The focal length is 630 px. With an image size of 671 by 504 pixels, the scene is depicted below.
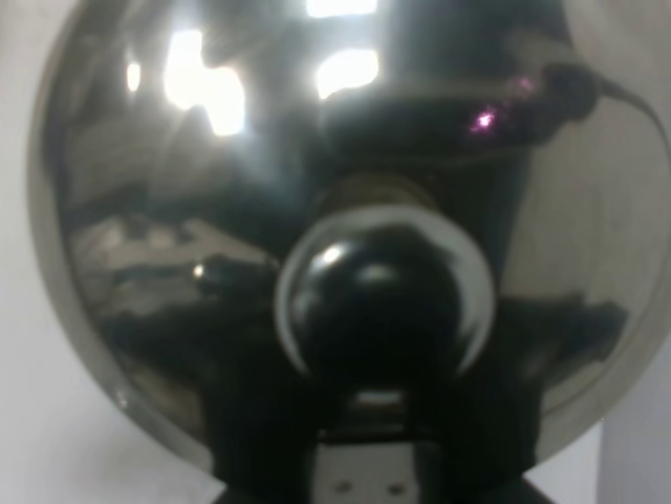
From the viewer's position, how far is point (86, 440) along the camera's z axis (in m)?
0.173

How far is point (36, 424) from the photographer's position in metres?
0.165

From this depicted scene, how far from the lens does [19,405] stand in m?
0.162

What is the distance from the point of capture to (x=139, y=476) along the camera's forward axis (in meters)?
0.184

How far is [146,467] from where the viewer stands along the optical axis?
185 millimetres

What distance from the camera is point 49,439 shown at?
0.549 feet

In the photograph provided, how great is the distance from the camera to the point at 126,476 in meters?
0.182

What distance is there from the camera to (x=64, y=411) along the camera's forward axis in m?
0.168

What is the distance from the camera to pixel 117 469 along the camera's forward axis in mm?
180
